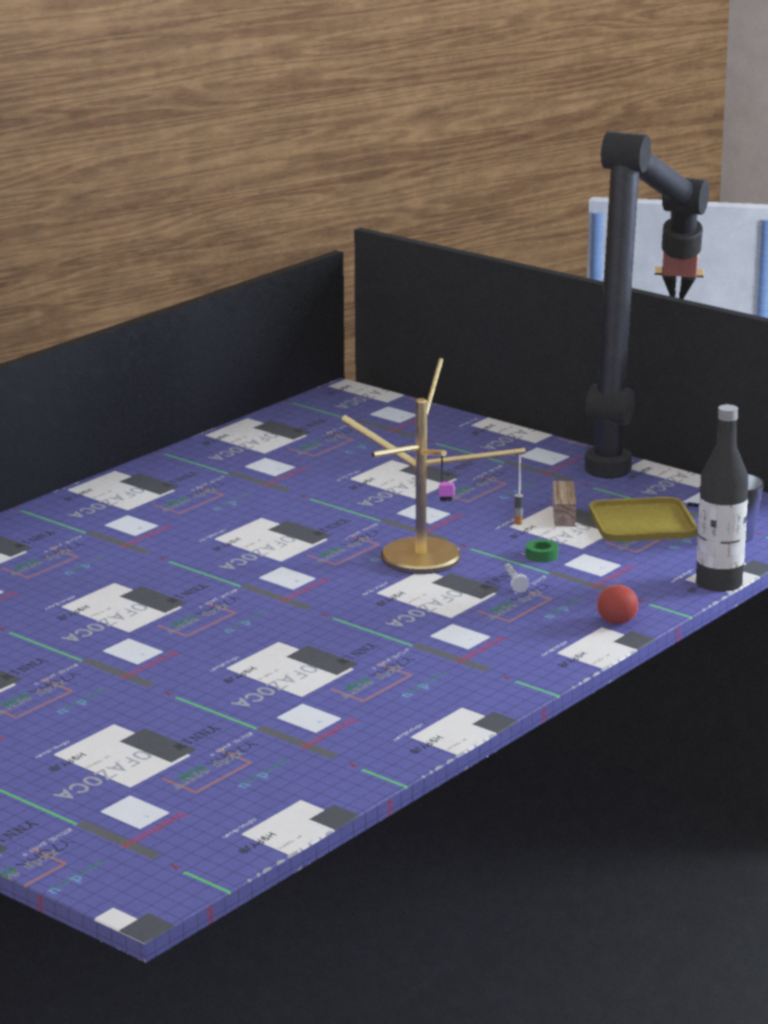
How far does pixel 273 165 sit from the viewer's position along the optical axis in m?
6.479

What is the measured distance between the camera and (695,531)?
4.217m

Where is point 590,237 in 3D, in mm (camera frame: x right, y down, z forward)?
(468, -622, 5637)

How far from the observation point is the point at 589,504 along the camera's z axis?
14.175 ft

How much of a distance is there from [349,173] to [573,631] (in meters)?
2.991

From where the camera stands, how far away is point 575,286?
4.624 metres

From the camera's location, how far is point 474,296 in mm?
4787

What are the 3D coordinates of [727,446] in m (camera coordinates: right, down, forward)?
(0.543, -0.104, 3.934)

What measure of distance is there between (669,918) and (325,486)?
0.975 m

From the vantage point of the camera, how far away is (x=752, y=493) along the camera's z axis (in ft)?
13.603

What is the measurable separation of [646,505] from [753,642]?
1.413 ft

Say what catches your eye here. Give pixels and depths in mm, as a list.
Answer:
- bolt (517,579): 3996 mm
- block (564,504): 4245 mm

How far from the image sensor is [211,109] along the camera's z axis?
6318mm

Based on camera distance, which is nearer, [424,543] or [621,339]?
[424,543]

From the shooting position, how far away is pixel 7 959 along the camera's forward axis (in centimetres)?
426.1

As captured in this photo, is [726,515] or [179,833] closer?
[179,833]

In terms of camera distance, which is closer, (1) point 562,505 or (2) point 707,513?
(2) point 707,513

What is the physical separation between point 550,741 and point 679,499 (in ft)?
2.741
